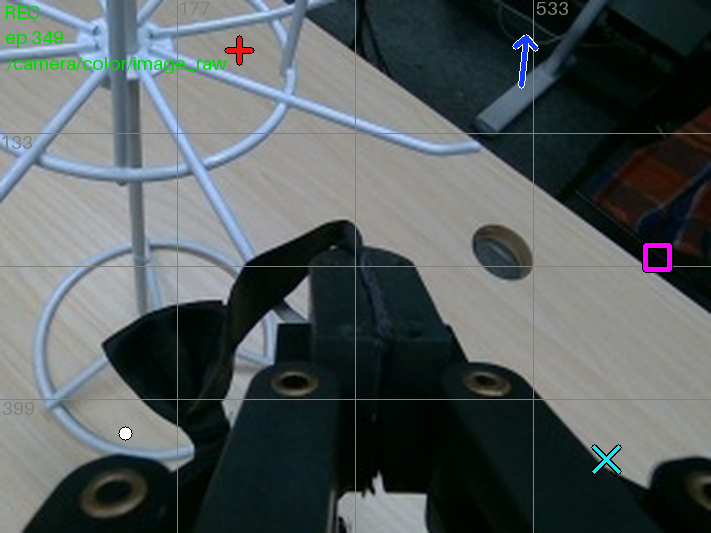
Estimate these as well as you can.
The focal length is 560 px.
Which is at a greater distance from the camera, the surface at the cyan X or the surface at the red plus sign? The surface at the red plus sign
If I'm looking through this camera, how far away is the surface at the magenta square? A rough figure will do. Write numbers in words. One hundred thirty-three centimetres
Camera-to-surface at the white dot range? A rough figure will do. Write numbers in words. Twenty-nine centimetres
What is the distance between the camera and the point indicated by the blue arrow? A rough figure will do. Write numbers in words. One hundred sixty-nine centimetres
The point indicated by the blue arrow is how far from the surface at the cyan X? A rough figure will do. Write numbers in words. One hundred fifty-eight centimetres
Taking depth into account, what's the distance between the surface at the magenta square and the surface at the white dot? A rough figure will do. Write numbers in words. One hundred thirty-two centimetres
